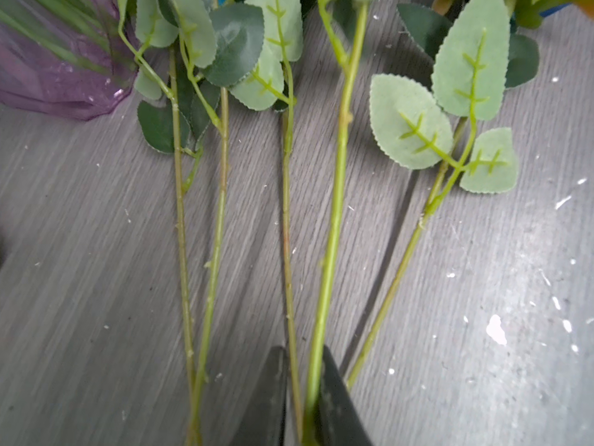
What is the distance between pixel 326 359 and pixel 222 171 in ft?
0.334

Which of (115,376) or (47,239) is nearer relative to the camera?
(115,376)

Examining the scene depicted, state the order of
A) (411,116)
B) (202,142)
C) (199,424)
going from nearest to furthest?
(411,116) → (199,424) → (202,142)

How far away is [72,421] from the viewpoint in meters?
0.148

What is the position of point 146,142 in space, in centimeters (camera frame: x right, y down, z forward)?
(-9.6, -4.8, 17.3)

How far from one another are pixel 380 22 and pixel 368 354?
0.570 feet

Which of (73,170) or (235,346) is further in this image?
(73,170)

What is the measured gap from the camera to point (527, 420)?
0.396ft

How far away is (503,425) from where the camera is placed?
0.399ft

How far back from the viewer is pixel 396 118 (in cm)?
11.8

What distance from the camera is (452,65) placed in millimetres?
114

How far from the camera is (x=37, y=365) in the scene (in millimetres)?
157

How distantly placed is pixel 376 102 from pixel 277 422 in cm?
11.2

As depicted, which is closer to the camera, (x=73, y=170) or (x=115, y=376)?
(x=115, y=376)

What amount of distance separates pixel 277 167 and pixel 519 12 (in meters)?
0.141

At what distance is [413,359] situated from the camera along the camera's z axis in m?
0.130

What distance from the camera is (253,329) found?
0.143m

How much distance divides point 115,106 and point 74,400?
6.39 inches

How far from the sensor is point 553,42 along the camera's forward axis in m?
0.146

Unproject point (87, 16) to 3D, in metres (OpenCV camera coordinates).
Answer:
(-0.113, -0.104, 0.141)

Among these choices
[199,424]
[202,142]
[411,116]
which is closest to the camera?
[411,116]

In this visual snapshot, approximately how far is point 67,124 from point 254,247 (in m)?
0.159

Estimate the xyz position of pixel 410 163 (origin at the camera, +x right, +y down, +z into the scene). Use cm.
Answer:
(5.0, -2.5, 12.3)
